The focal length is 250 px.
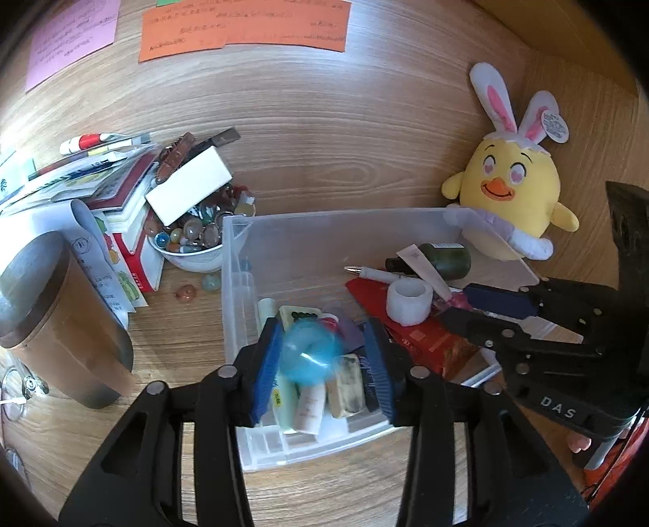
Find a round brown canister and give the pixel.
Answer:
[53, 316]

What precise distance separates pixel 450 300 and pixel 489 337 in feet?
0.178

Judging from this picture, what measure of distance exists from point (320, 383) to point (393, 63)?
31.3 cm

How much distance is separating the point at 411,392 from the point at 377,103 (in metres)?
0.283

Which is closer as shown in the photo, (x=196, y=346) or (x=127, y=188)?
(x=127, y=188)

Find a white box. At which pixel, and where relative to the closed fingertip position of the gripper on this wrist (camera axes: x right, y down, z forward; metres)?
[190, 187], offset (-0.108, -0.096, 0.043)

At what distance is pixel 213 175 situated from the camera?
17.8 cm

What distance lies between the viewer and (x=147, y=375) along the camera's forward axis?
14.7 centimetres

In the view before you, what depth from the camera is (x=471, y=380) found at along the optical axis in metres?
0.103

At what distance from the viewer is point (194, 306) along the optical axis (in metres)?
0.203

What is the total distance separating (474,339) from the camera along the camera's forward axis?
0.122 m

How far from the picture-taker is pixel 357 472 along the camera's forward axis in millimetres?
121

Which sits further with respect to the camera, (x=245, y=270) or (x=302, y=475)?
(x=245, y=270)

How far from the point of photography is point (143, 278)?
6.94 inches

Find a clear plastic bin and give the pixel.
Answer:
(235, 259)

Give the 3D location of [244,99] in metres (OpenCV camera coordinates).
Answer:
(-0.080, -0.162, 0.199)

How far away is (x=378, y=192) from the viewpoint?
328 millimetres

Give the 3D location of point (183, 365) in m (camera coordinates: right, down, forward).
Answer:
(-0.111, 0.081, 0.161)

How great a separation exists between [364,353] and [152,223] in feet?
0.675

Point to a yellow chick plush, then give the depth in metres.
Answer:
[511,190], 0.230 metres

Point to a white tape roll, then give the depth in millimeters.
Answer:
(407, 302), 184 millimeters

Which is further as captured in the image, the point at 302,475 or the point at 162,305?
the point at 162,305
